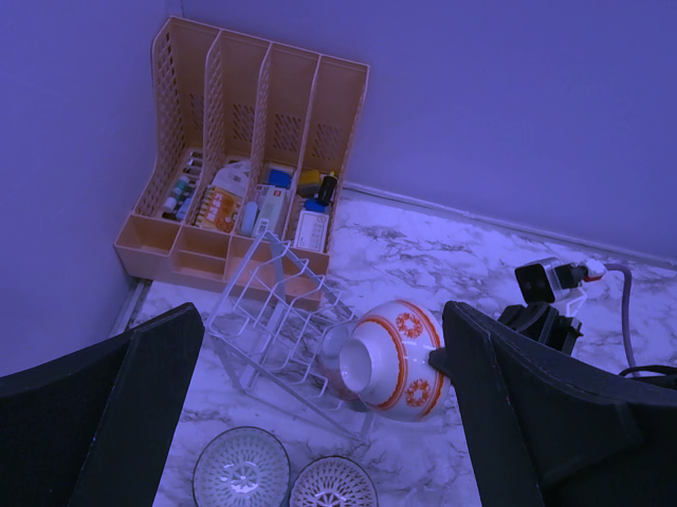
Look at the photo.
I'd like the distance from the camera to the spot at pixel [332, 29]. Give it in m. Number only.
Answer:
0.644
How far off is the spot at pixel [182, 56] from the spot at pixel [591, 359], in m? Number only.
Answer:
0.915
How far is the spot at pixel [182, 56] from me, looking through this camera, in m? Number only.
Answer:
0.692
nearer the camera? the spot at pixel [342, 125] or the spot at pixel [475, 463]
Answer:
spot at pixel [475, 463]
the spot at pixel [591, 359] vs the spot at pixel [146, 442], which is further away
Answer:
spot at pixel [591, 359]
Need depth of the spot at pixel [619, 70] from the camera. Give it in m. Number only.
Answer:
0.637
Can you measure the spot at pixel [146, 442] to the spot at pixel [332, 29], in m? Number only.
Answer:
0.675
